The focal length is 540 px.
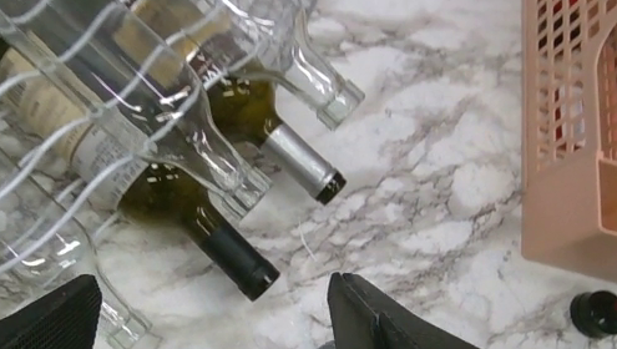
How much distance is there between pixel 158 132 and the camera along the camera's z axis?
34.1 cm

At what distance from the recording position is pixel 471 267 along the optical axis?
0.49m

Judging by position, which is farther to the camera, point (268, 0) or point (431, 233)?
point (431, 233)

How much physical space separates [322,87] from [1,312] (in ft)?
0.88

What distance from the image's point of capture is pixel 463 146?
0.54 m

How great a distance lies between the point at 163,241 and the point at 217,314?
71 millimetres

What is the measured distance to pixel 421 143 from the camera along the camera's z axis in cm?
52.6

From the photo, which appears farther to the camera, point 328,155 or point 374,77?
point 374,77

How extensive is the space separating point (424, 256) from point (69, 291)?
39.5 cm

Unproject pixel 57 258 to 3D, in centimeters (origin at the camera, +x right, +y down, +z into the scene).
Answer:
(-18.3, 6.1, 37.2)

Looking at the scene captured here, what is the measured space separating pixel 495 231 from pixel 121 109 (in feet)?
1.14

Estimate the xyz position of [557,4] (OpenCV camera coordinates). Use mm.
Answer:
(245, -168, 584)

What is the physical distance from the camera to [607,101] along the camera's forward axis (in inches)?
23.44

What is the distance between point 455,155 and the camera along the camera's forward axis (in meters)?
0.53

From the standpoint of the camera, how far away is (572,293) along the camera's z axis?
0.51 metres

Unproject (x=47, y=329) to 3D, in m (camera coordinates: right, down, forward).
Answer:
(-0.052, 0.031, 0.100)

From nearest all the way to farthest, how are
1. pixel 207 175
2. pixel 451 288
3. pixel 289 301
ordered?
pixel 207 175
pixel 289 301
pixel 451 288

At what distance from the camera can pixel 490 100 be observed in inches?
22.54

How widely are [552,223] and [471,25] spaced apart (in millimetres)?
235

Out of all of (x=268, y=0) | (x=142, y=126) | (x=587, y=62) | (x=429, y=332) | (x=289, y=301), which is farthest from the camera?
(x=587, y=62)

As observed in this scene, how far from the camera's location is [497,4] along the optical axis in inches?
24.84

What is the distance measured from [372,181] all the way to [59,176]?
0.27 meters

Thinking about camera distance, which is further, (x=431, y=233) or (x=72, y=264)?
(x=431, y=233)
